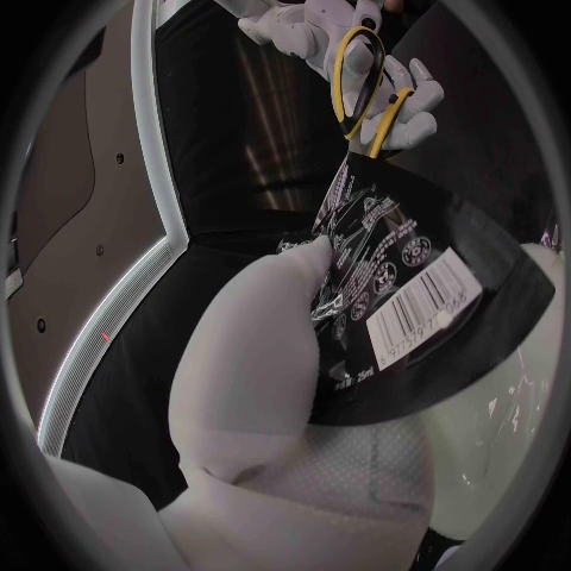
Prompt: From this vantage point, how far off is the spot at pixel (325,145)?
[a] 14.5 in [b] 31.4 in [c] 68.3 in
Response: [b] 31.4 in

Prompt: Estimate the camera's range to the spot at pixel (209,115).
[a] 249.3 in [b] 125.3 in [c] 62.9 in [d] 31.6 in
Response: [d] 31.6 in

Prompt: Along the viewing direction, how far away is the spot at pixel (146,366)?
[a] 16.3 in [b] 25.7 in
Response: [b] 25.7 in

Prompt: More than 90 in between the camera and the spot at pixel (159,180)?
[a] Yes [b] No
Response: [b] No

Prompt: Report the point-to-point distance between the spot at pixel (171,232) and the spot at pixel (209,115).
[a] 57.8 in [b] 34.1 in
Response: [b] 34.1 in

